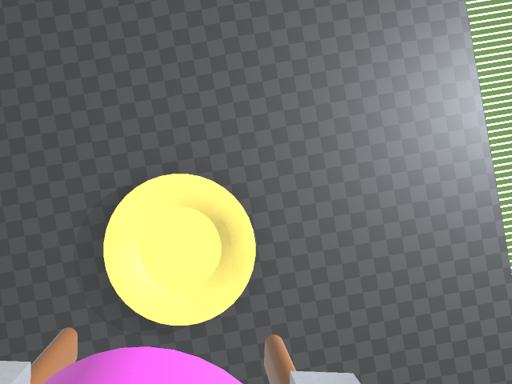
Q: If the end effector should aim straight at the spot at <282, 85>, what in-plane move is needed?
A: right 0.088 m, then up 0.146 m
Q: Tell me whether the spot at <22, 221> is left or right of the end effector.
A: left
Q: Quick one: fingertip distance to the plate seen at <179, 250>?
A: 0.259 m
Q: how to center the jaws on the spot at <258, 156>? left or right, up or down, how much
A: right 0.064 m, then up 0.076 m
